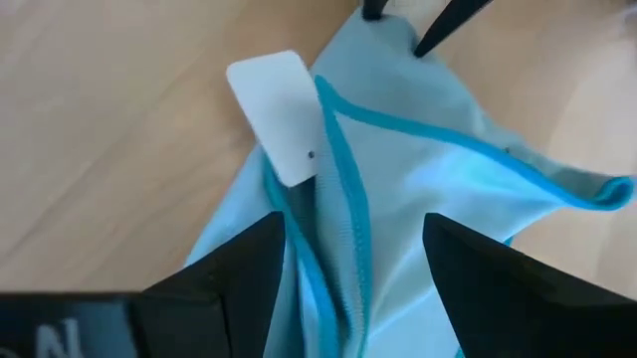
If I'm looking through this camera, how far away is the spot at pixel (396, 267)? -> From the viewpoint of this photo, the spot at pixel (396, 267) is 14.9 centimeters away.
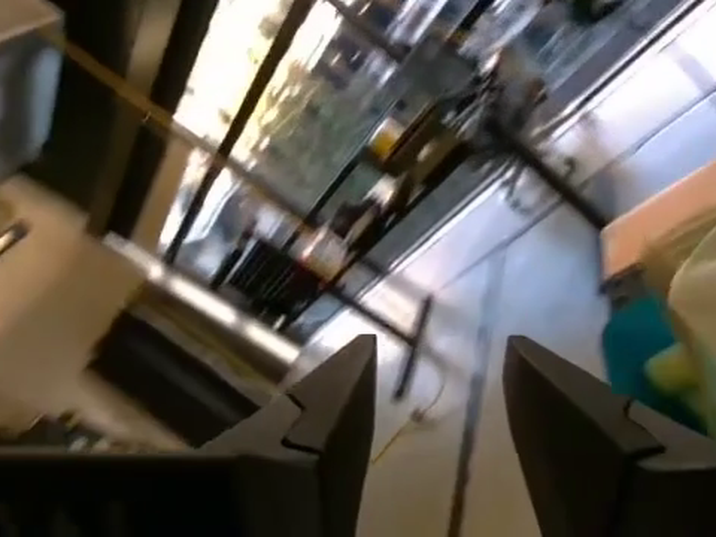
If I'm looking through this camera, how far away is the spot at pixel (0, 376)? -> From the viewpoint of this photo, the spot at pixel (0, 376) is 369.8 centimeters away.
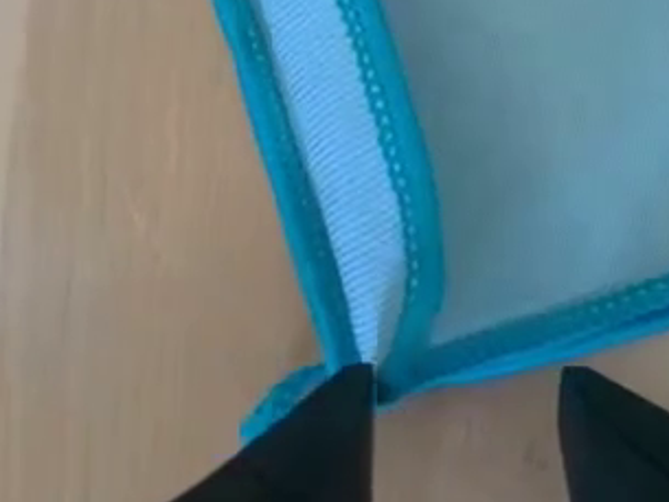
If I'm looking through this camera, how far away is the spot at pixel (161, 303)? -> From the viewpoint of this photo, the spot at pixel (161, 303) is 14.1 centimeters away.
